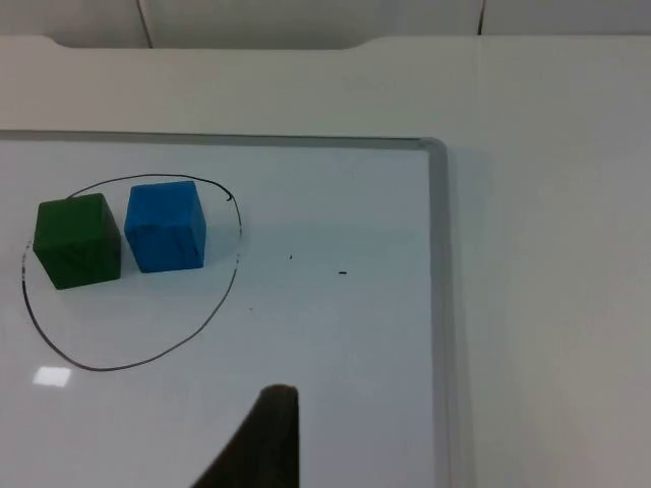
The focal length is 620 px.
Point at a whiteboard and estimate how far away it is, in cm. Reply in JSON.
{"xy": [331, 310], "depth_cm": 45.6}
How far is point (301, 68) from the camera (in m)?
0.685
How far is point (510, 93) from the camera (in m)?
0.632
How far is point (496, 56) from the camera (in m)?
0.678
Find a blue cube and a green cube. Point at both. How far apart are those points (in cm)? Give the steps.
Blue cube: pixel (166, 223), depth ≈ 45.2 cm
Green cube: pixel (77, 244), depth ≈ 44.7 cm
Offset across the image ≈ 6.4 cm
Depth offset = 45.2 - 44.7 = 0.5 cm
Straight-line distance = √(offset across the image² + depth offset²) = √(6.4² + 0.5²) = 6.4 cm
